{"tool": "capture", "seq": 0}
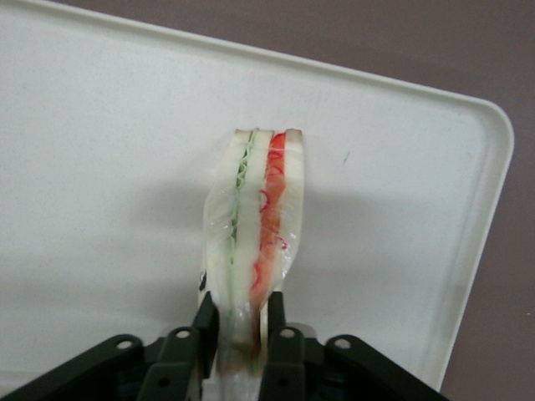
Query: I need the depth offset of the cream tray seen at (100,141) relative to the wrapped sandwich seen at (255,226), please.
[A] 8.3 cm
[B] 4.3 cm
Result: B
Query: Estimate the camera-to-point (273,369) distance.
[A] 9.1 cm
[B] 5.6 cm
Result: A
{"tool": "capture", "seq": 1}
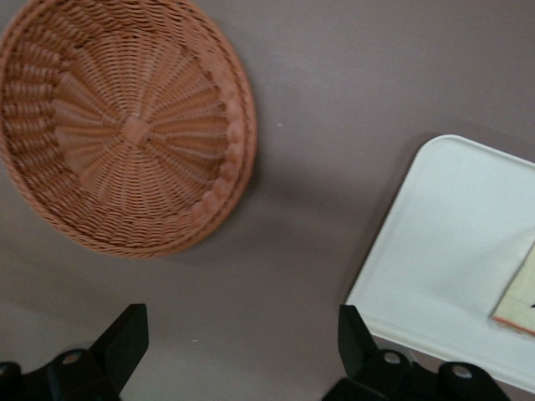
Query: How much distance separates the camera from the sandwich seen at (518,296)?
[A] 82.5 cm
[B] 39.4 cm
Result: B
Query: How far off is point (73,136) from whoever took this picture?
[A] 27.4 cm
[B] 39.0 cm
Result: B
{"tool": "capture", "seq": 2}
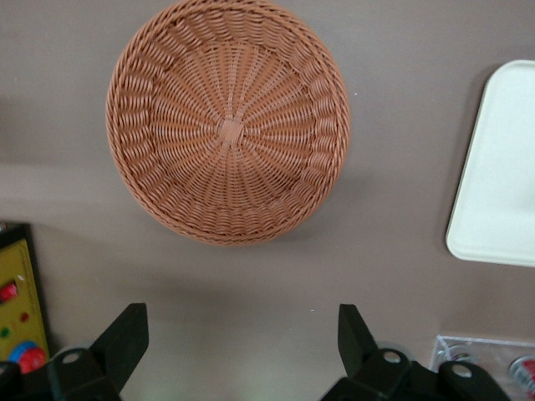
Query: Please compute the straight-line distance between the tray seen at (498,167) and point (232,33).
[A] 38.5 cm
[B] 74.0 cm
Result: A
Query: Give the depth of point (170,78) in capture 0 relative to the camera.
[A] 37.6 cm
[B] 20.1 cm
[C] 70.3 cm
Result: B
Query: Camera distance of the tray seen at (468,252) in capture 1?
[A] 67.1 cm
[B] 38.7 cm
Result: B
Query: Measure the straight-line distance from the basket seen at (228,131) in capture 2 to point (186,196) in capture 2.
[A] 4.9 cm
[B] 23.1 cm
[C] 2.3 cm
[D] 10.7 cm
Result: D
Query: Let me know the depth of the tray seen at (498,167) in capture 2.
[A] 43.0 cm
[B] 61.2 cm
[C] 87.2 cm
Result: A
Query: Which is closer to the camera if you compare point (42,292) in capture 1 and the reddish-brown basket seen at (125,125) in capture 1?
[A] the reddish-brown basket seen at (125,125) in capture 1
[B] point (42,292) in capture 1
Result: A
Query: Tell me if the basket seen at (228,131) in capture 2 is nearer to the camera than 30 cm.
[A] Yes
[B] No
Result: B
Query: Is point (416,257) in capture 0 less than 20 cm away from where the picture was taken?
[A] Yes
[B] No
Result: B
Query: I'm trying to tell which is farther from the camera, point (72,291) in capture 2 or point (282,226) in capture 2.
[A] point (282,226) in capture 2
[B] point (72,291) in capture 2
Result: B
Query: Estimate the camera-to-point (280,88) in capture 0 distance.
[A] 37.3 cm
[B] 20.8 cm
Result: B
